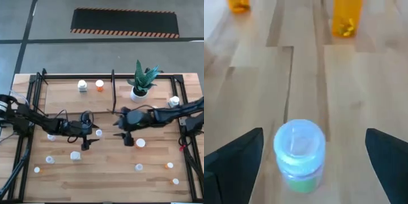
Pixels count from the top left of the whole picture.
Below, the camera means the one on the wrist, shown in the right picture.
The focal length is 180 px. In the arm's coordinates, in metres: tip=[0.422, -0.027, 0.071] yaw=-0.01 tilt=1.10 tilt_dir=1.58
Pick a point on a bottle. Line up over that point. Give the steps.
Bottle: at (298, 150)
Going straight down, the gripper lands at: (315, 147)
Offset right in the image ≈ -0.011 m
Offset up in the image ≈ -0.001 m
Image right, in the arm's axes = (cos(yaw), sin(yaw)) = (cos(-0.01), sin(-0.01)) = (1.000, -0.010)
Image up, in the arm's axes = (-sin(yaw), cos(yaw)) = (0.010, 1.000)
Move = offset right × image right + offset up × image up = -0.011 × (1.000, -0.010) + (-0.001) × (0.010, 1.000) = (-0.011, -0.001) m
Goal = tip + move = (0.422, -0.027) + (-0.011, -0.001) = (0.411, -0.028) m
Distance to move = √((-0.011)² + (-0.001)²) = 0.011 m
Already lined up (within 0.02 m)? 0.011 < 0.02, so yes
